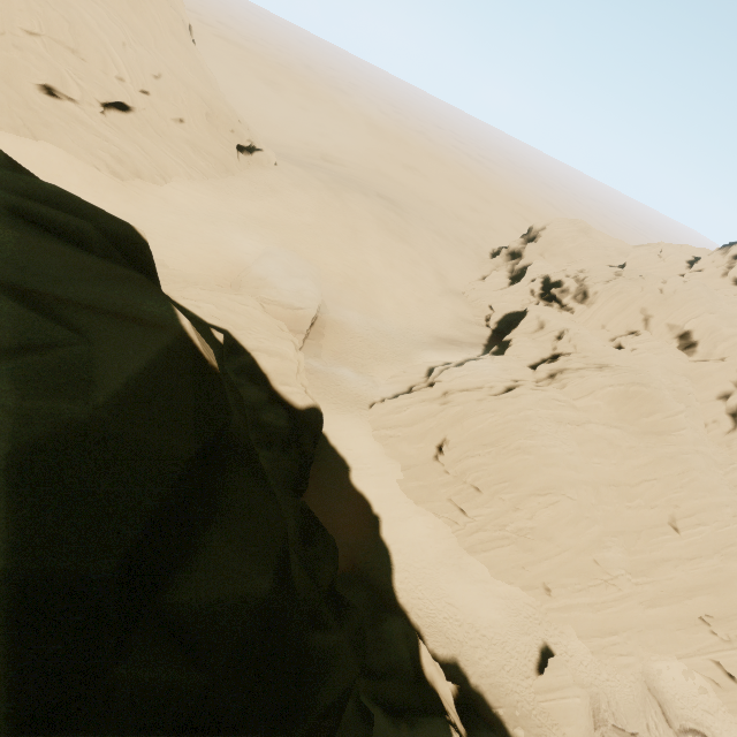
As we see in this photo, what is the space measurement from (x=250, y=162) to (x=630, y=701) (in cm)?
6909

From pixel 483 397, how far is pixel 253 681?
3079 cm

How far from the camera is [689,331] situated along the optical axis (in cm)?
4159

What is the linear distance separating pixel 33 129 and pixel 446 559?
52657mm

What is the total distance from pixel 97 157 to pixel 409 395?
3835 centimetres

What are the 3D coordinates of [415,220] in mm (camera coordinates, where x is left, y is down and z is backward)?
(-9413, -29866, -74375)

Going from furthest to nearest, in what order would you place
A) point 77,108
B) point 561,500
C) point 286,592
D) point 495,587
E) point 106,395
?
point 77,108 → point 495,587 → point 561,500 → point 286,592 → point 106,395

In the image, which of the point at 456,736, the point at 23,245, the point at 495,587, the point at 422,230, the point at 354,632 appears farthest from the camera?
the point at 422,230

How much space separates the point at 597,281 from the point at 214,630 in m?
57.6

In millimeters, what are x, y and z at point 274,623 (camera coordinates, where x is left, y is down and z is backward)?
(815, 2214, -3199)

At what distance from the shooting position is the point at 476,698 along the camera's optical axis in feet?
80.5

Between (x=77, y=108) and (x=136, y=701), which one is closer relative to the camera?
(x=136, y=701)

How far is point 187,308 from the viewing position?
19.8 metres

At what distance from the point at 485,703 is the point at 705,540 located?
21.6 metres

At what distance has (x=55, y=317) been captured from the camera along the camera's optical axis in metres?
2.34

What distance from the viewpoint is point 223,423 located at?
296 cm

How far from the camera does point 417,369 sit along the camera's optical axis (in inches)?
1596

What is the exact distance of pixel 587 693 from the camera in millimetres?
27594

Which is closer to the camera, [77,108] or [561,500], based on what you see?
[561,500]

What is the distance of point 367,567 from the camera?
27.8 meters

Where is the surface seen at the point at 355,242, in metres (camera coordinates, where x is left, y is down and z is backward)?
(1.84, -17.48, -51.09)

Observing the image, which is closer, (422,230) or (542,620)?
(542,620)

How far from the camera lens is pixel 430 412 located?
105 feet
